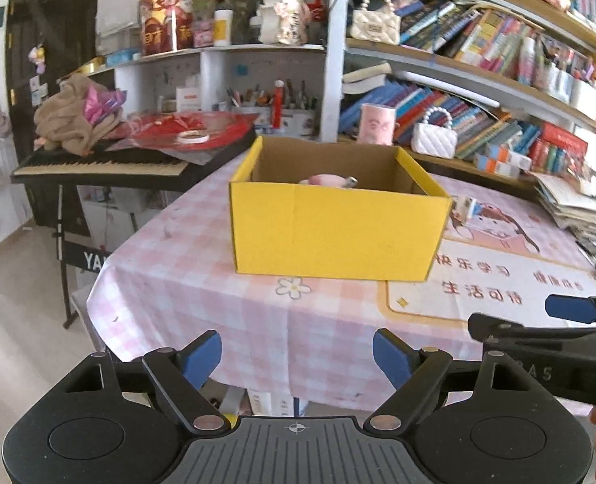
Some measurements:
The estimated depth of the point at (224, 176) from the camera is 0.624 m.
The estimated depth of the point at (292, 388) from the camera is 0.387 m.
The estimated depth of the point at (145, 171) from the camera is 0.631 m.
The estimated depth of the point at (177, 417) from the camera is 0.059 m.
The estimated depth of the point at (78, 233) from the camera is 1.621 m.
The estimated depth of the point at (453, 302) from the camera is 0.333 m.
